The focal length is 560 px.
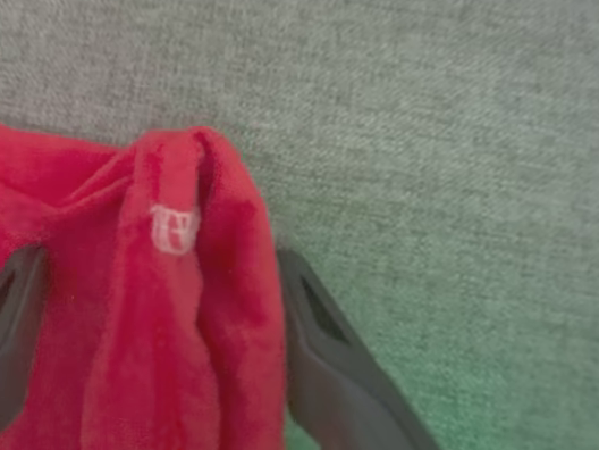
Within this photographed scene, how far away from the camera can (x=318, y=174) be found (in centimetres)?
10.4

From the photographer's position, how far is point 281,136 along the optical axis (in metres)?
0.103

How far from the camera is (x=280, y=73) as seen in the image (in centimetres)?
10.4

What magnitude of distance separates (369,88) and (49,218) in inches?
2.46

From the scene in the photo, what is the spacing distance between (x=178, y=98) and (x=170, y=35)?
0.012 m

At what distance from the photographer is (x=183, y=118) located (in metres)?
0.099

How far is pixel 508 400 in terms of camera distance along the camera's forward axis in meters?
0.109

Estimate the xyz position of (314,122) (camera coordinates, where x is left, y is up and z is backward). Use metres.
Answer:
(-0.003, 0.019, -0.104)

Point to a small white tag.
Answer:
(173, 227)

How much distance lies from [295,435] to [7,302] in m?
0.052

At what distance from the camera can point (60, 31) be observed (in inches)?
3.77

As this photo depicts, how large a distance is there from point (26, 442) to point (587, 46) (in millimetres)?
123

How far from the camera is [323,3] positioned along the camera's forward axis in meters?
0.106

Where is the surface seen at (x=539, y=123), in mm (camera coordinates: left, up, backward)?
(-42, 19, -113)

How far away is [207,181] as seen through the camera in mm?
92
